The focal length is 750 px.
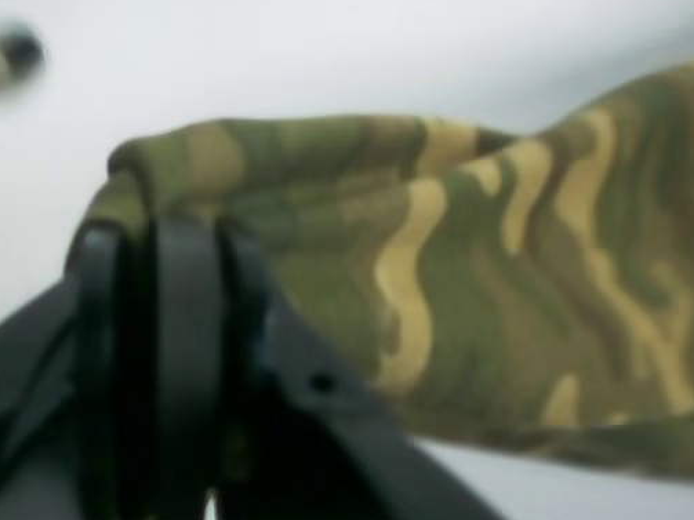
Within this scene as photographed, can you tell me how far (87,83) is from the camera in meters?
0.480

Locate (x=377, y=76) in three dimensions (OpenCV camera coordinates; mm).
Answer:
(14, -106, 462)

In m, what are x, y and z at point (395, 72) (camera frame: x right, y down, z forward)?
(0.024, -0.108, 0.462)

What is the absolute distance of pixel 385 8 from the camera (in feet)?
1.582

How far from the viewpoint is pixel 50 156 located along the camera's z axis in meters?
0.457

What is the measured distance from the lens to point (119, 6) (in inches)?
20.00

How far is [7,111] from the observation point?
477mm

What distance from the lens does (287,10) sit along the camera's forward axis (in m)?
0.490

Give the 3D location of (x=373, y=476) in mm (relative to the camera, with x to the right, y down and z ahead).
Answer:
(2, 21, 74)

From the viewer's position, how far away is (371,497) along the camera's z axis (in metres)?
0.072

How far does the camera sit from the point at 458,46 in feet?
1.527

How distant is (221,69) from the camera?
475mm
